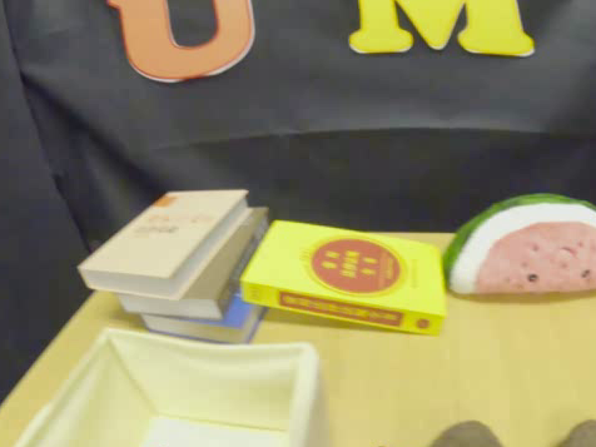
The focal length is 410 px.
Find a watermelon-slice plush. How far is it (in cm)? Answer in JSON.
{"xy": [537, 248], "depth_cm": 47.1}
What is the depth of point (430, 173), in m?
0.76
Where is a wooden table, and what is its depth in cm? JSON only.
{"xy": [545, 357], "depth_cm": 42.5}
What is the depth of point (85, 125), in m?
0.82
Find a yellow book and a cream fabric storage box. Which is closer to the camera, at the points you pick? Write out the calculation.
Yellow book: at (348, 274), depth ≈ 53.8 cm
Cream fabric storage box: at (269, 369), depth ≈ 30.4 cm
Compare the depths: 30.4 < 53.8
Answer: cream fabric storage box
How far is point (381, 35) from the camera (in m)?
0.62
